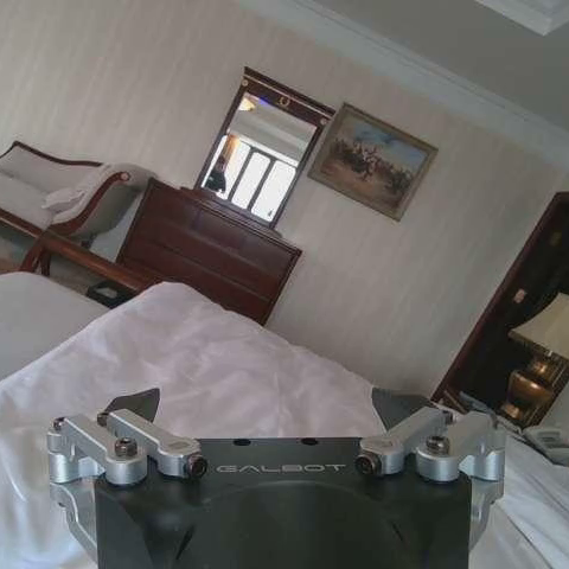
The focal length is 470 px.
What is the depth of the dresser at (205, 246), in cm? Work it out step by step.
Real size ~ 115.5 cm
Opposite edges: (136, 217), (286, 281)
Size in pixels = sqrt((286 - 136)**2 + (281 - 217)**2) = 163 px
Distance from the camera = focal length * real size / size in pixels = 470 * 115.5 / 163 = 333.0 cm
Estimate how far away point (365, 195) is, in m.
3.617
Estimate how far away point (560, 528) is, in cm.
109.8
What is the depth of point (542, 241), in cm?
348.1
